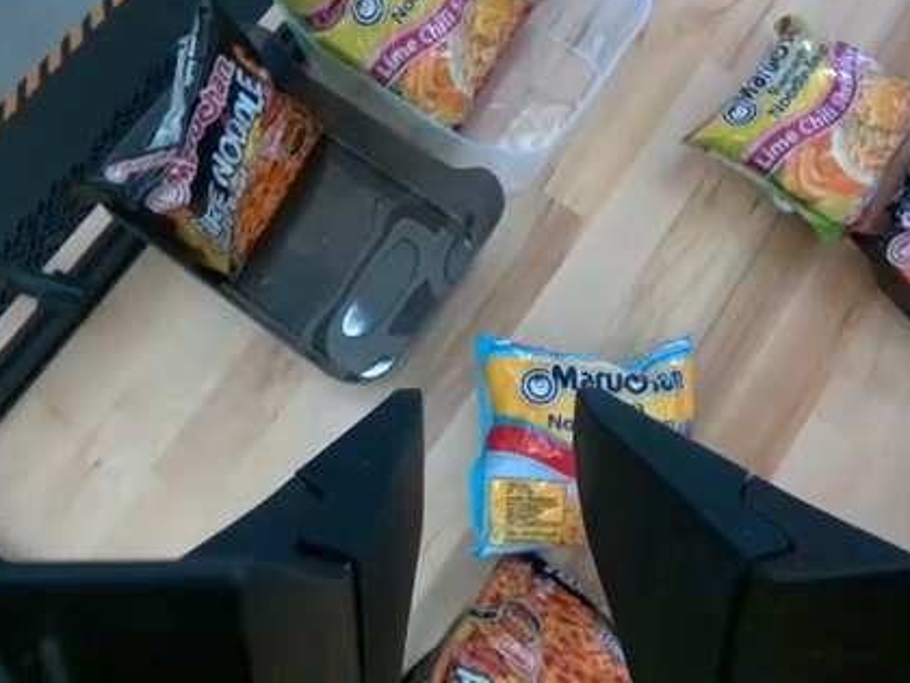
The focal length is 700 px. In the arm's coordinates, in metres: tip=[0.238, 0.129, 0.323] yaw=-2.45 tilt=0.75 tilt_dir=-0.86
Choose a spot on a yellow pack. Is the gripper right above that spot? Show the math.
Yellow pack: pixel (547, 391)
Where the gripper would land: (464, 547)
Gap right in the picture: about 0.047 m
Gap up in the picture: about 0.078 m
Picture right, in the arm's axes = (cos(yaw), sin(yaw)) = (cos(-2.45), sin(-2.45)) = (-0.770, -0.638)
Picture up, in the arm's axes = (-sin(yaw), cos(yaw)) = (0.638, -0.770)
Move = gap right * picture right + gap up * picture up = 0.047 * (-0.770, -0.638) + 0.078 * (0.638, -0.770) = (0.014, -0.090) m
New position = tip + move = (0.238, 0.129) + (0.014, -0.090) = (0.252, 0.039) m
Distance to move = sqrt(0.014^2 + (-0.090)^2) = 0.091 m
Lined up (within 0.02 m)? 0.091 >= 0.02, so no
